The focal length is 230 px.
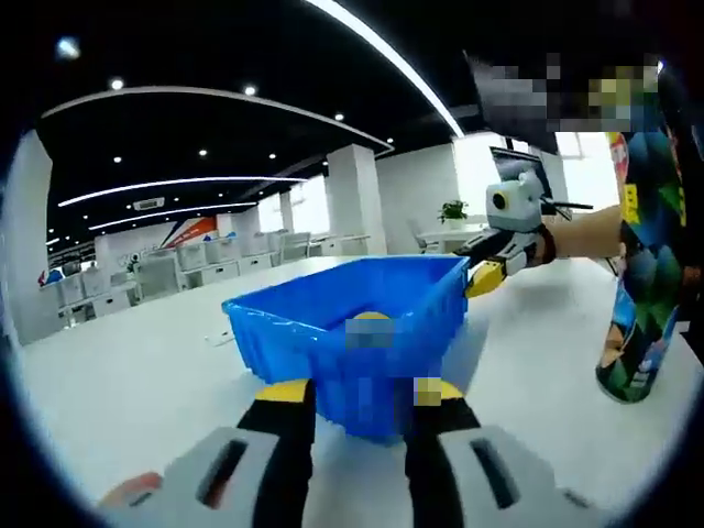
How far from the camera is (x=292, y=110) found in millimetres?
2581

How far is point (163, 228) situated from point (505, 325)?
8.429 metres

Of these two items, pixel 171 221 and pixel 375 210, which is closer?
pixel 375 210

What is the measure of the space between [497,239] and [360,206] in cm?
427.1

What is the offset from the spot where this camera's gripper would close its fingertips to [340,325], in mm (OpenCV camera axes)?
(-21, 23, 168)

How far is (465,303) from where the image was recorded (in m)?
0.258

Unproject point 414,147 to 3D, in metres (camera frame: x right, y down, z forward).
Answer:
(1.270, -2.756, 4.711)

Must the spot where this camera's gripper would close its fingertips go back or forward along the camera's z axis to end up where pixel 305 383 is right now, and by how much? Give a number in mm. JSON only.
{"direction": "back", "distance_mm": 28}

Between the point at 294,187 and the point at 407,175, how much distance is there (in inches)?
125.96

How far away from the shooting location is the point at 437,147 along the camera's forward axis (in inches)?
174.98

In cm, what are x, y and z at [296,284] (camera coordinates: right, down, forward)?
(-7.0, 1.8, 25.3)

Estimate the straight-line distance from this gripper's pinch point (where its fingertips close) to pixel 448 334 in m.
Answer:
0.105

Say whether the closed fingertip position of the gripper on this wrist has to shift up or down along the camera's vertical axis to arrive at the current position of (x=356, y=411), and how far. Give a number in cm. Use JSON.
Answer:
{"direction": "down", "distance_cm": 2.0}

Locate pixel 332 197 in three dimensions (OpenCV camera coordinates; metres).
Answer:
(-0.557, -1.507, 4.778)

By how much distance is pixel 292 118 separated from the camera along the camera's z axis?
3127mm

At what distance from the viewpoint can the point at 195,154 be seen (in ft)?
10.488

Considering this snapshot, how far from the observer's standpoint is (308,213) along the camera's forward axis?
598.7cm

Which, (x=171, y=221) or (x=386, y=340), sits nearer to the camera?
(x=386, y=340)

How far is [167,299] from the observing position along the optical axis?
1.870ft

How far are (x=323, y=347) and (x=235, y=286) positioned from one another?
2.276 ft

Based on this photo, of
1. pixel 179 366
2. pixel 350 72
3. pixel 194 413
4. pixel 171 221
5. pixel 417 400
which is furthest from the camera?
pixel 171 221

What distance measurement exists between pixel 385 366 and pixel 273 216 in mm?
7026

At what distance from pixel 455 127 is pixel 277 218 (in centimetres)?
526.0

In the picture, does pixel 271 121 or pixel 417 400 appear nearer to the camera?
pixel 417 400

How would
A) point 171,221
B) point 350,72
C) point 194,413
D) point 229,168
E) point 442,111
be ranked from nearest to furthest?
point 194,413, point 350,72, point 442,111, point 229,168, point 171,221

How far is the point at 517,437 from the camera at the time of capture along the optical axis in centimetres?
8.3

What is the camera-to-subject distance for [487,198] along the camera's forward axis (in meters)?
0.275
